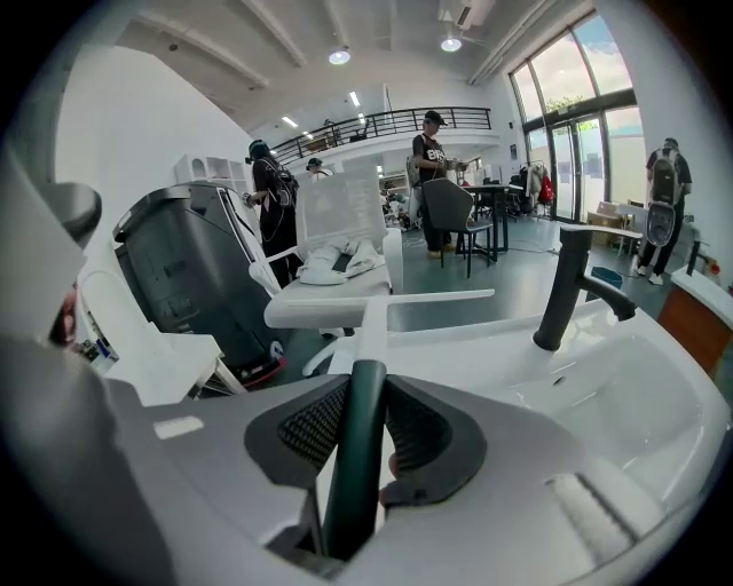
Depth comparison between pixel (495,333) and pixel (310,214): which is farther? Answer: That would be pixel (310,214).
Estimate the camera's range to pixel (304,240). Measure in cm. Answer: Its depth is about 82.7 centimetres.
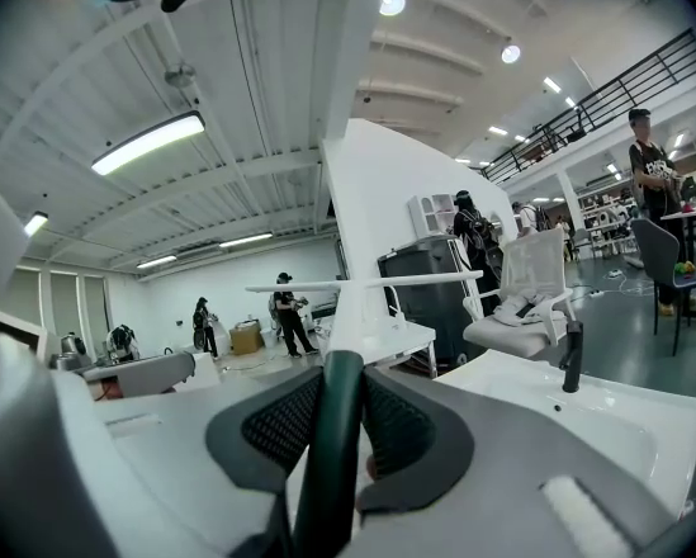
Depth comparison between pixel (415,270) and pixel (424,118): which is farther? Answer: That would be pixel (424,118).
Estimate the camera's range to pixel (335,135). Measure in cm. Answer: Its depth is about 164.4 centimetres.
